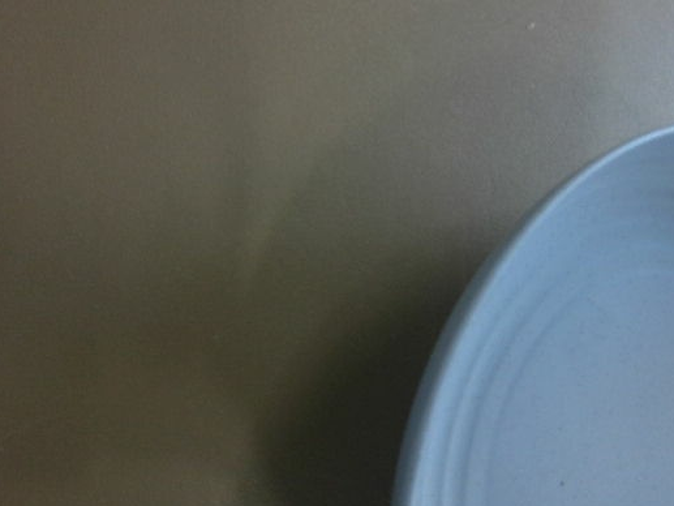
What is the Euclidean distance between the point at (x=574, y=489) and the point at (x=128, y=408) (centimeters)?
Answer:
15 cm
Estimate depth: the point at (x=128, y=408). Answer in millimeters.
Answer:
170 mm
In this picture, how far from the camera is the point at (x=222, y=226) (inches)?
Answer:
7 in
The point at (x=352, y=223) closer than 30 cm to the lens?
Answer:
Yes
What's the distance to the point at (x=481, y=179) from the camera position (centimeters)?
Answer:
21 cm
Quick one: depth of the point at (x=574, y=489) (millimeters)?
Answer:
204 mm
